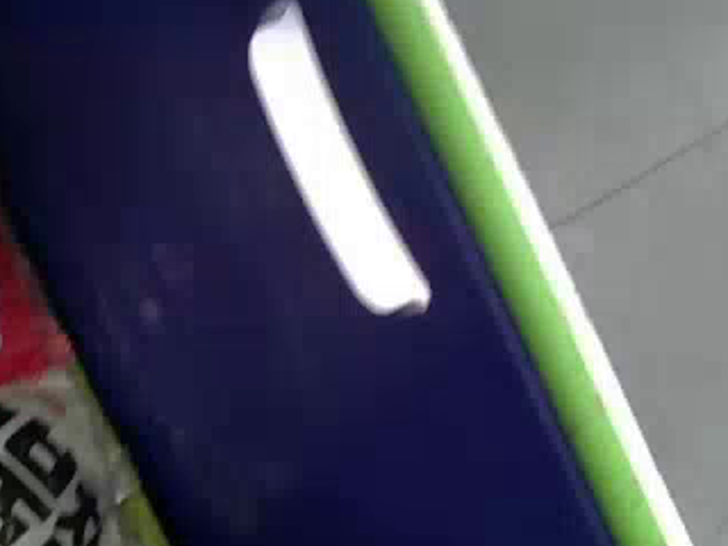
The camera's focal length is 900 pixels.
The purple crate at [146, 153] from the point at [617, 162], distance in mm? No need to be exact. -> 926
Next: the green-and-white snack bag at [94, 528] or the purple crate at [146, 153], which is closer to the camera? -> purple crate
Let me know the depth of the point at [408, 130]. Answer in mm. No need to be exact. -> 260
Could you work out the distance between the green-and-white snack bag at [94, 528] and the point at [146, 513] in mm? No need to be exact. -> 34
